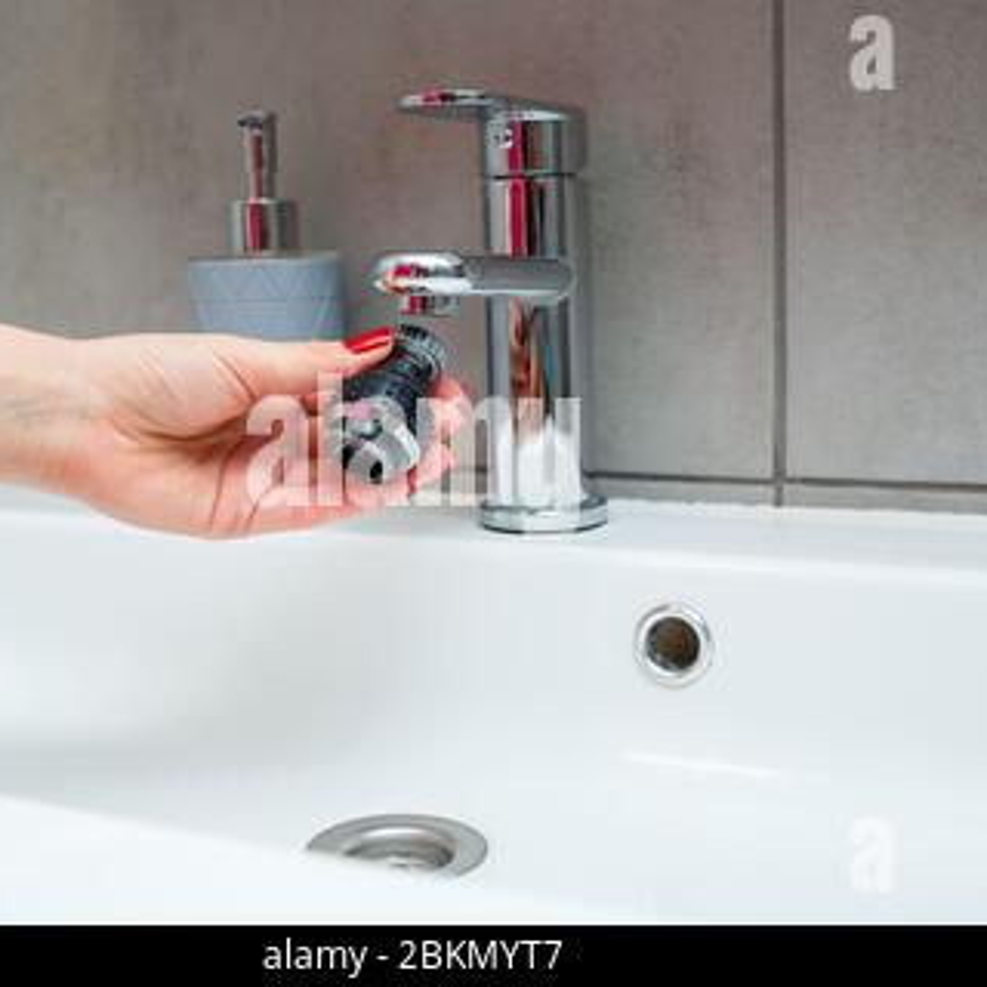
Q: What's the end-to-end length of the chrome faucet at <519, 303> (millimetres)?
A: 174 mm, roughly.
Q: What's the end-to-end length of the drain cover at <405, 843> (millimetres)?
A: 65 mm, roughly.
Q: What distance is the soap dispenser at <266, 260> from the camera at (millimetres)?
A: Approximately 951 mm.
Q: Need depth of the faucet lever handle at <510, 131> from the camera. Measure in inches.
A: Looks like 34.4 in.
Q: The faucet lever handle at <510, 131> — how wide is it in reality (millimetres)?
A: Just about 33 mm.
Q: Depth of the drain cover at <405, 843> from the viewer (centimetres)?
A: 84.9 cm from the camera.
